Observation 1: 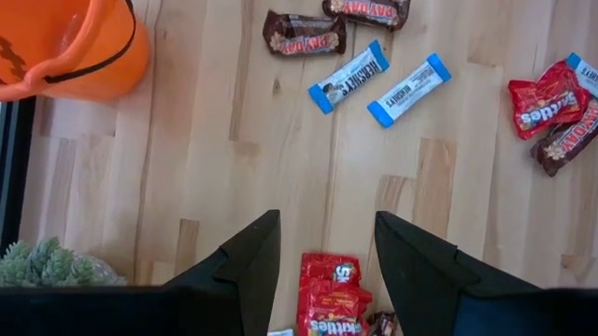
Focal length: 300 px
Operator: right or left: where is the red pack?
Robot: right
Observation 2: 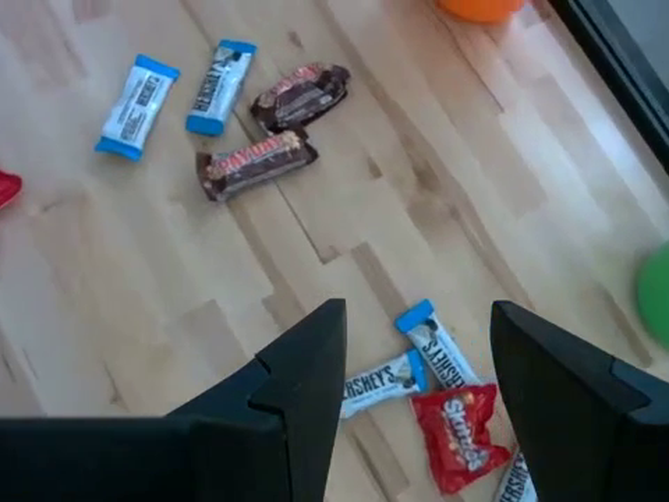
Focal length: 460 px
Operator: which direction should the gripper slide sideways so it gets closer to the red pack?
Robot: right
